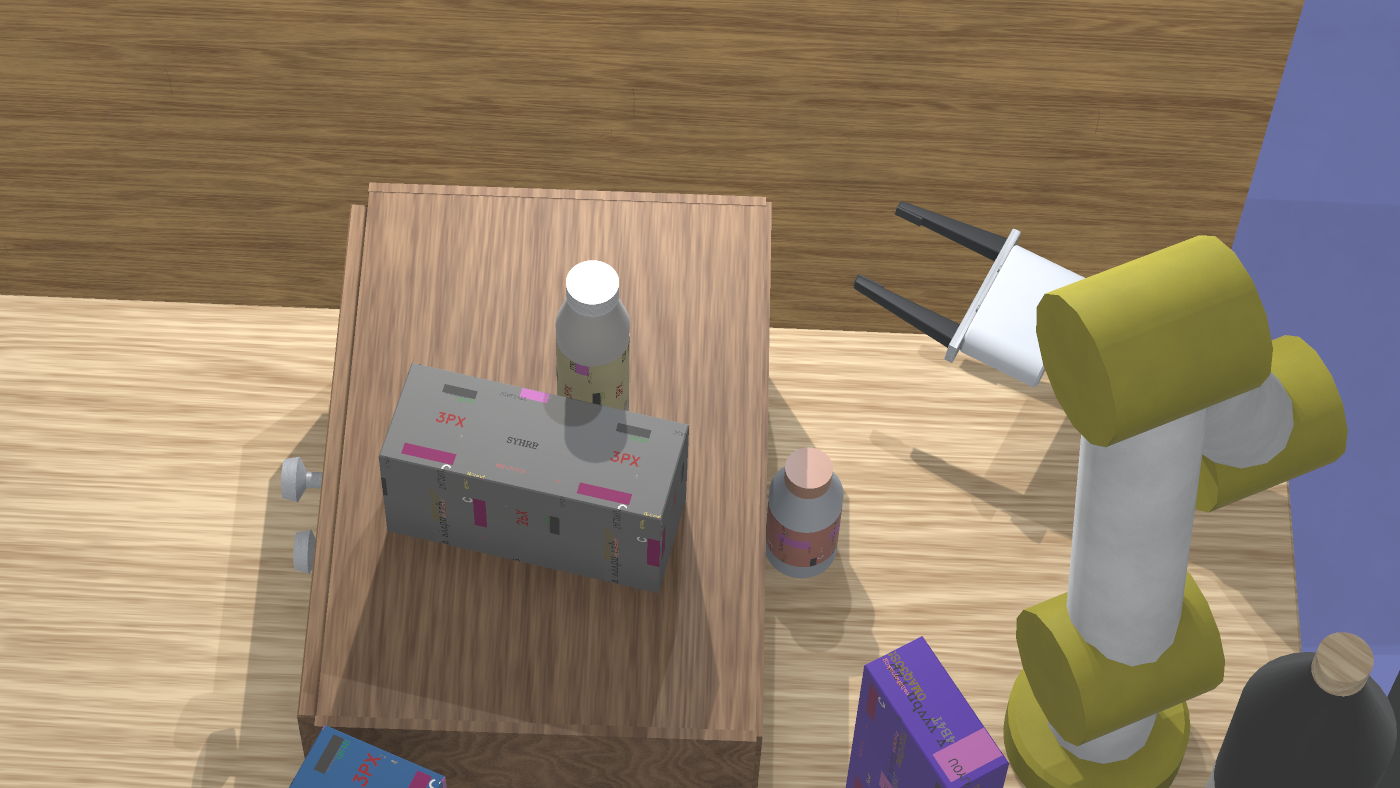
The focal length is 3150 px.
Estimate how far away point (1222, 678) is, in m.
1.865
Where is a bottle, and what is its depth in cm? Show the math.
Position in the image: (593, 338)
Edges: (556, 335), (629, 335)
Size in pixels = 629 - 556 = 73 px
Physical size ≈ 4.2 cm
Depth = focal length · physical size / size in pixels = 3150 · 4.2 / 73 = 181.2 cm
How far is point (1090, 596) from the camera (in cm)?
179.7
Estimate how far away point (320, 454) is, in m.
2.076
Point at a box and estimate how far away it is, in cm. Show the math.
Position in the image: (534, 477)
Edges: (384, 442), (682, 511)
Size in pixels = √((682 - 384)² + (511 - 442)²) = 306 px
Physical size ≈ 17.4 cm
Depth = focal length · physical size / size in pixels = 3150 · 17.4 / 306 = 179.1 cm
